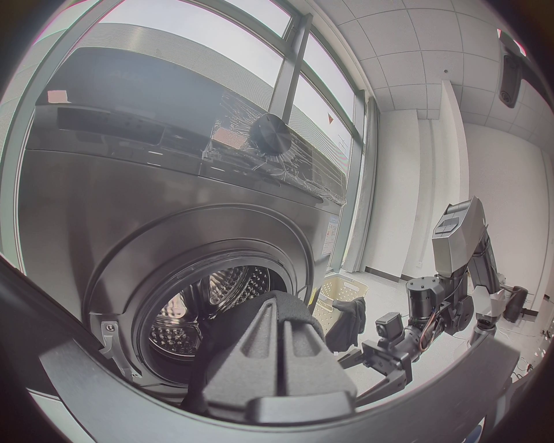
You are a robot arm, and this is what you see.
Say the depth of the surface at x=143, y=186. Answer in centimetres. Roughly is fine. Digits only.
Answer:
11
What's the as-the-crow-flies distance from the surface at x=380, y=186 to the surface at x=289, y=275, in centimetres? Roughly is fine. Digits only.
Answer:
241
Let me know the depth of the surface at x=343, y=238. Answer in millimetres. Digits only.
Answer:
1937
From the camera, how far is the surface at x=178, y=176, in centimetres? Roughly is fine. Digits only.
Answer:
13
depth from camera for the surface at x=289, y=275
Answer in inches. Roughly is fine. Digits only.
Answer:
12
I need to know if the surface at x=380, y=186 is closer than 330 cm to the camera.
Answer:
yes
